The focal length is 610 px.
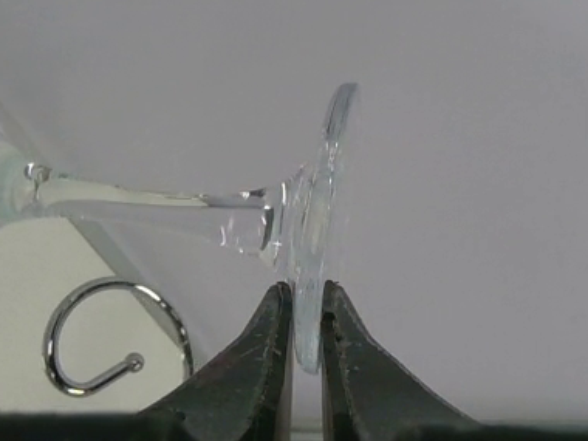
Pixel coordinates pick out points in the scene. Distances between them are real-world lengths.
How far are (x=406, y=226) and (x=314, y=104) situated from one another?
0.142 m

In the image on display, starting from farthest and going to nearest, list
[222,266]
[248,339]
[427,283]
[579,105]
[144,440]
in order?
[222,266], [427,283], [579,105], [248,339], [144,440]

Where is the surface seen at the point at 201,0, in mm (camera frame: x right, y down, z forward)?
(-65, -157, 433)

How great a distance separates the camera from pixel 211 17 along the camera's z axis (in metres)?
0.440

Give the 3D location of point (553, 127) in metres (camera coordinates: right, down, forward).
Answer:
(0.188, -0.067, 0.428)

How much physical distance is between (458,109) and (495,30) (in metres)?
0.066

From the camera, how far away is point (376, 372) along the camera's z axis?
0.295 feet

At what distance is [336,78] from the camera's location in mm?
448

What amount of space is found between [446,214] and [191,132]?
0.749 ft

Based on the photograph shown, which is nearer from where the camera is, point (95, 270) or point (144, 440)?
point (144, 440)

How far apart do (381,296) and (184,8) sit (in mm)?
328

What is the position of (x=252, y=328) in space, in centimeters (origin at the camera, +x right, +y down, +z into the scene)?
(-0.7, 2.0, 11.1)

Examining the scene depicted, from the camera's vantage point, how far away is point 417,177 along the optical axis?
492 mm

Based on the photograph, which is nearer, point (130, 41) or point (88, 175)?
point (130, 41)

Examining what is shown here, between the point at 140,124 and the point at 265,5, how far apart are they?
16.8 cm

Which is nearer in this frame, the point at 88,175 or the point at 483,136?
the point at 483,136

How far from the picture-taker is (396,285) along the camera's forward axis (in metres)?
0.589

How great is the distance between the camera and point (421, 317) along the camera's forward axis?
615 millimetres

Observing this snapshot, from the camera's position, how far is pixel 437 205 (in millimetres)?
506

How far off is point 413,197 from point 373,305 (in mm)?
156

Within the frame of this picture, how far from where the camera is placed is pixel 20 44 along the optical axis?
502 mm

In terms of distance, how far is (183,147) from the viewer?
0.535 metres

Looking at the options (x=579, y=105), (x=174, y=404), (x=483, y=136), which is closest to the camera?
(x=174, y=404)
